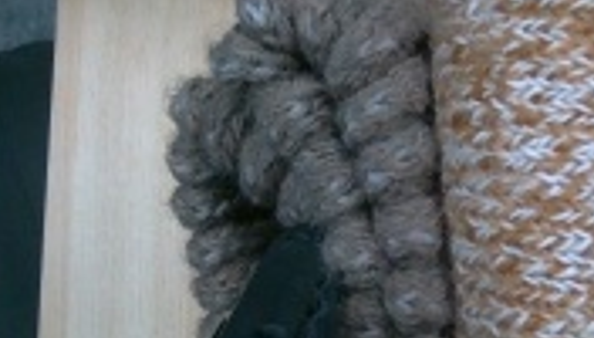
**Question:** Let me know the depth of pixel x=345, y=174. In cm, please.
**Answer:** About 9.7 centimeters.

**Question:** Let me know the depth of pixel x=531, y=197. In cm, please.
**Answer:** About 7.8 centimeters.

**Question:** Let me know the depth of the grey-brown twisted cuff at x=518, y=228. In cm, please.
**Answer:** About 7.8 centimeters.

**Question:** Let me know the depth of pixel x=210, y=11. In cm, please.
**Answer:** About 31.0 centimeters.

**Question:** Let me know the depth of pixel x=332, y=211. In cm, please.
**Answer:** About 9.6 centimeters.

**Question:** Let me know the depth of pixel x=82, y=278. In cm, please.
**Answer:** About 28.8 centimeters.

